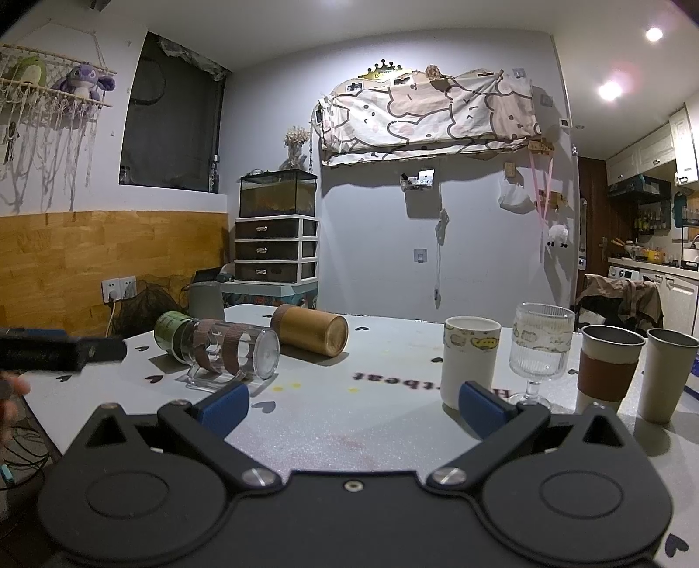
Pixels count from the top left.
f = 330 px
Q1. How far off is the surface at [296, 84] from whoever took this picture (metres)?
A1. About 1.366 metres.

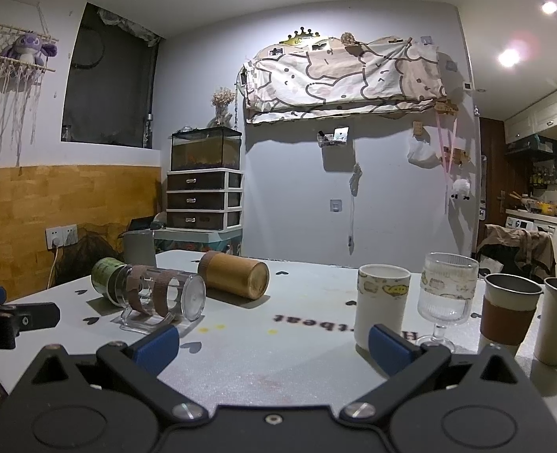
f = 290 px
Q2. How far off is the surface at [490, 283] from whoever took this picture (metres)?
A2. About 0.269 metres.

